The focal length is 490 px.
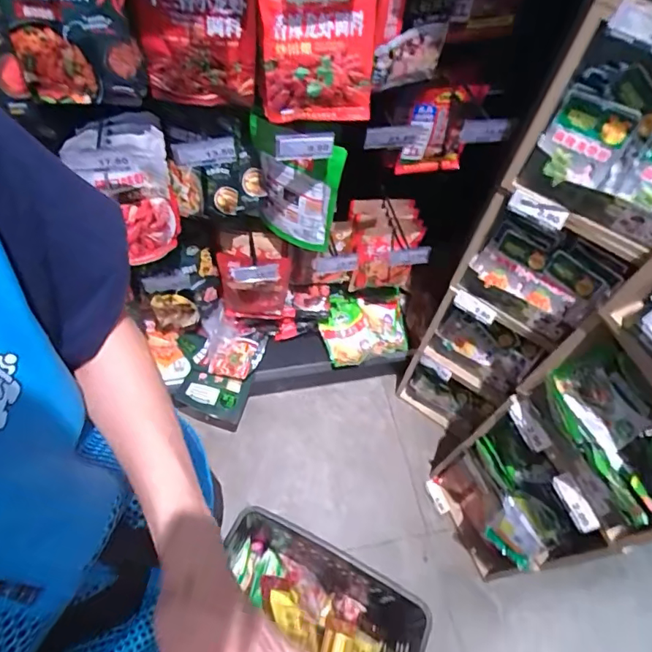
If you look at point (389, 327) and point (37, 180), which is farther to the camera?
point (389, 327)

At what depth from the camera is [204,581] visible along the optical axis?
0.315 m

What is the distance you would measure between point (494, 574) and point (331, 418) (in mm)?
610

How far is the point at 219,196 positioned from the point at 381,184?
17.24 inches

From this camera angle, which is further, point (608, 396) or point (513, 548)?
point (513, 548)

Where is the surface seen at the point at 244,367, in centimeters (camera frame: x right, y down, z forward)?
(-23.3, 11.6, 139.4)

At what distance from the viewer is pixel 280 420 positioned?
1581 millimetres

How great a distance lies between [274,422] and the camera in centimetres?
157.5

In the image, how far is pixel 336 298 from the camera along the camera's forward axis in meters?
1.543

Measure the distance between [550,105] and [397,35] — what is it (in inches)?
10.80

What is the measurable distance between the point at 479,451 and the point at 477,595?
46.8 centimetres

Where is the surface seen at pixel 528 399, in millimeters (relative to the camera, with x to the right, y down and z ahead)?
(387, 139, 962)

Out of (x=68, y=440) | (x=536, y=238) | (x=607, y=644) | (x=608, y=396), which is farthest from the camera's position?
(x=607, y=644)

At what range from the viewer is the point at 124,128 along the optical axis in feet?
2.922

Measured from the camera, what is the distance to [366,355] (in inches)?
59.37

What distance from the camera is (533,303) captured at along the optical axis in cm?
104.0

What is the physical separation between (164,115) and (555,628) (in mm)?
1664

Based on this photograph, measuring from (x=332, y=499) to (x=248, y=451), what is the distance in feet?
0.957

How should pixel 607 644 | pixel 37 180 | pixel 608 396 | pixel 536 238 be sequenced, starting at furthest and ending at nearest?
pixel 607 644, pixel 536 238, pixel 608 396, pixel 37 180

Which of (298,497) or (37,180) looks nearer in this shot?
(37,180)

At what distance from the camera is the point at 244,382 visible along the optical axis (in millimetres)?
1387

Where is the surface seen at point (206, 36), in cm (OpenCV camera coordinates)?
(-19.1, -46.4, 75.5)

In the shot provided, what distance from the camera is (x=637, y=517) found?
0.774 metres
